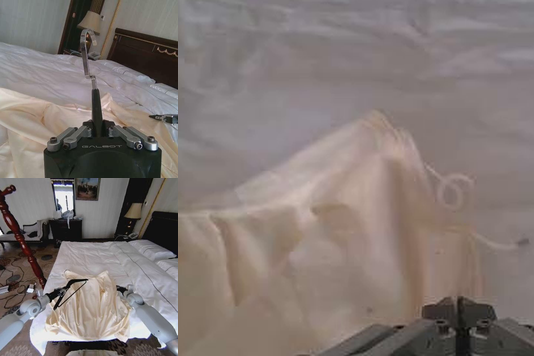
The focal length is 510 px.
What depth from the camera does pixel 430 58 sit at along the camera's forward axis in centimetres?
75.5

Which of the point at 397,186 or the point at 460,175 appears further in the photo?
the point at 460,175

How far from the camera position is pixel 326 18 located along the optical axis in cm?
101.6

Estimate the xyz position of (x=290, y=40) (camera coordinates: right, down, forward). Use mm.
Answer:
(-107, -230, 891)

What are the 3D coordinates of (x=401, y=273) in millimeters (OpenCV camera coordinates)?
(29, 60, 319)

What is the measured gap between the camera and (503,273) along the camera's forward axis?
0.32m

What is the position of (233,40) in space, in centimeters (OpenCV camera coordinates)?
(-20.4, -23.2, 91.0)

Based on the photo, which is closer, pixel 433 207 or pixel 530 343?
pixel 530 343

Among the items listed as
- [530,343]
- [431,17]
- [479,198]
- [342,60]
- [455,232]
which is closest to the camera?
[530,343]

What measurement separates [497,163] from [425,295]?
19.3 centimetres

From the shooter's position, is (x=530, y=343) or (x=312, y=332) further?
(x=312, y=332)

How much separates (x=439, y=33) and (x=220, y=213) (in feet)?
2.07

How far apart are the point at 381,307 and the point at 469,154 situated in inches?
8.63

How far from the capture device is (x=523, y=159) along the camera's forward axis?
0.46 metres

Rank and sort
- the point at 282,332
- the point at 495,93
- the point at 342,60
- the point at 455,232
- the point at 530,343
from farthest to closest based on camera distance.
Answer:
the point at 342,60
the point at 495,93
the point at 455,232
the point at 282,332
the point at 530,343

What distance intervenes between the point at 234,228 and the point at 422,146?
0.20 m

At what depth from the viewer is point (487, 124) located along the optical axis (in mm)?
522

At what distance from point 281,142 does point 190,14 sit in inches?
28.63

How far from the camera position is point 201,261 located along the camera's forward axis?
0.36 m

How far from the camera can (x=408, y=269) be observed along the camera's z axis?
322 millimetres

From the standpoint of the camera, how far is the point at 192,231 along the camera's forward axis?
1.271 ft

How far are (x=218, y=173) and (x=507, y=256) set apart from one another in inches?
11.58

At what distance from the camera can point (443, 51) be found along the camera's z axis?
0.77 m
